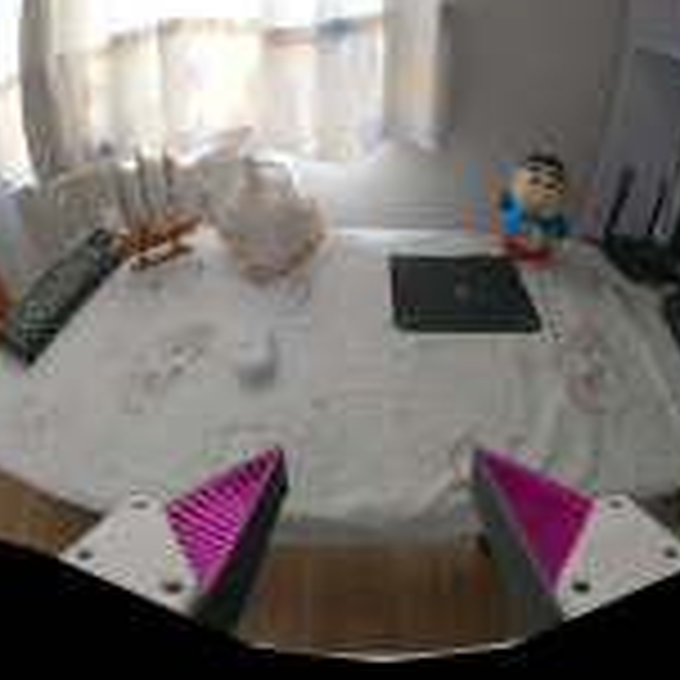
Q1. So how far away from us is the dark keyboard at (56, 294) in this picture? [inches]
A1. I'd estimate 22.6 inches.

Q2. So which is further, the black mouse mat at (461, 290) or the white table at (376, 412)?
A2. It's the black mouse mat.

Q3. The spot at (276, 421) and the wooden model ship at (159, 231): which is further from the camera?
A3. The wooden model ship at (159, 231) lies farther out.

